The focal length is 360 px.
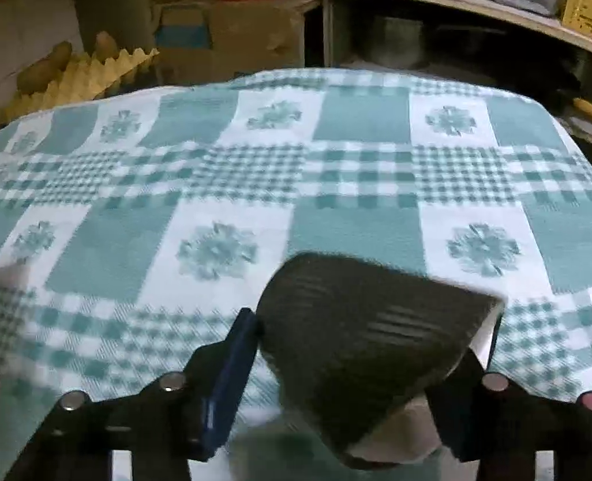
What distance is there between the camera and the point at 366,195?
0.23 m

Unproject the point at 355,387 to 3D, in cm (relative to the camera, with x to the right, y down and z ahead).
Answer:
(1.4, 3.6, 8.1)

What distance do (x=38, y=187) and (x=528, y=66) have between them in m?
0.88

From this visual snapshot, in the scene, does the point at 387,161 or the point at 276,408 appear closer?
the point at 276,408

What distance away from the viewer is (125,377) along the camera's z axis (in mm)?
152

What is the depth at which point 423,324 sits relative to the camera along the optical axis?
0.08 meters

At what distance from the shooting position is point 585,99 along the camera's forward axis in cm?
54.9

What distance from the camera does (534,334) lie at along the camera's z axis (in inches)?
5.83

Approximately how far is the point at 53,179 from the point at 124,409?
288 millimetres

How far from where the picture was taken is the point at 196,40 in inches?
23.48

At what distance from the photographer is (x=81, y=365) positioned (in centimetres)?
15.5

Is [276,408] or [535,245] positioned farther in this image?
[535,245]

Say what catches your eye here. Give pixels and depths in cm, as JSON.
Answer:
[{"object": "dark ribbed sponge", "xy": [366, 350], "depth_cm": 8.4}]

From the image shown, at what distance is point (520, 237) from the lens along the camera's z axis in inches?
7.55

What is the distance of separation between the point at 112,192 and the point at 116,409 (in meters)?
0.22

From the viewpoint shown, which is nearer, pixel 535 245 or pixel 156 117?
pixel 535 245

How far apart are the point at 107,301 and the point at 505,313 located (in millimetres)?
218

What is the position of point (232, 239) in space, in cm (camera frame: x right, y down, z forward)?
(-3.7, -0.1, 20.8)
